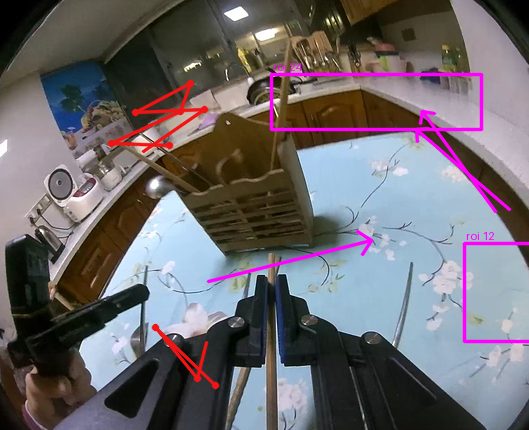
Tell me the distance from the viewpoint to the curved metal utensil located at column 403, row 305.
146 millimeters.
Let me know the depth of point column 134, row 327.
235 millimeters.
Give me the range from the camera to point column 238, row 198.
218 millimeters.
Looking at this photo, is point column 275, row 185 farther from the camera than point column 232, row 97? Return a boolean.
False
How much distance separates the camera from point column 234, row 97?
1387 millimeters.
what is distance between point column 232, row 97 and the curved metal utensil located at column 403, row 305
1634 millimeters.
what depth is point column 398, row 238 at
202 millimeters.
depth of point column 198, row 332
205 millimeters.
